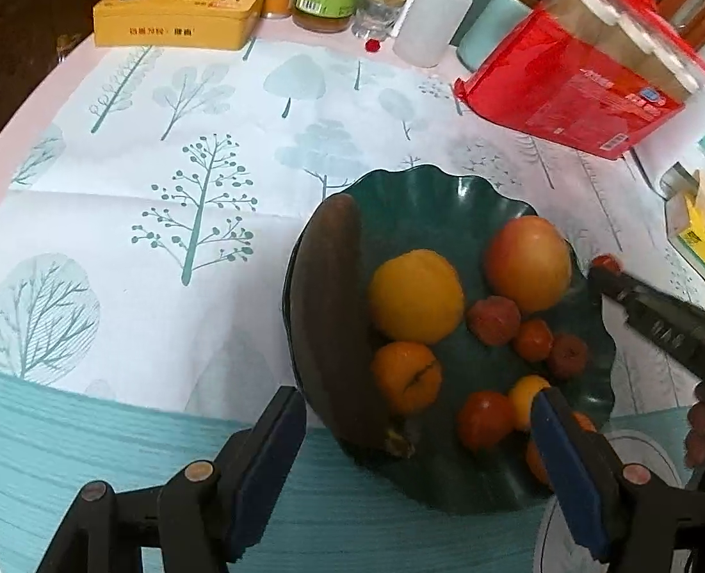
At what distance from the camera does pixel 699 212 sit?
0.380m

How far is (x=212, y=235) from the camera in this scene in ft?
0.786

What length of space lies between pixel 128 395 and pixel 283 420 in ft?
0.434

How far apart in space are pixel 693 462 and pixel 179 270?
1.093ft

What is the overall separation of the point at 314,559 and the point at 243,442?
126 millimetres

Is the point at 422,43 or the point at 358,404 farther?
the point at 422,43

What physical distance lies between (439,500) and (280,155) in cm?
25.5

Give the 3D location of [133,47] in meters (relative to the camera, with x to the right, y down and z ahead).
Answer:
(-0.242, -0.248, 0.312)

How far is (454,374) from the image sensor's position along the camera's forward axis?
230mm

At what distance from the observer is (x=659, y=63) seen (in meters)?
0.282

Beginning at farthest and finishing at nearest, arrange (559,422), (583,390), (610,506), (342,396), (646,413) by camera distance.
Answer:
(646,413), (583,390), (342,396), (559,422), (610,506)

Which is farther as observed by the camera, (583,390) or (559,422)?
(583,390)

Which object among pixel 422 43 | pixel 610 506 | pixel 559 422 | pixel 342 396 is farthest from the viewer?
pixel 422 43

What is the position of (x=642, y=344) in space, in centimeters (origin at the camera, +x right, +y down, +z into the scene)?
(27.5, 5.6, 30.0)

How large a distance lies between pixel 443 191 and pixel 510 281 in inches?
3.49

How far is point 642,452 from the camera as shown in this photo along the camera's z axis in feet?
0.798

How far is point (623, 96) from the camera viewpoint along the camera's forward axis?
32.7 cm

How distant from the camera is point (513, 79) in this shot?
1.095 ft

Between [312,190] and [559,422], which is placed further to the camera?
[312,190]

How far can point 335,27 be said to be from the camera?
1.293 ft

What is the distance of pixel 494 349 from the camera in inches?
9.68

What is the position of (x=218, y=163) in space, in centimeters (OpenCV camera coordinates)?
(-10.1, -8.9, 26.8)

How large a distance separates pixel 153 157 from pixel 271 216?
0.107 metres
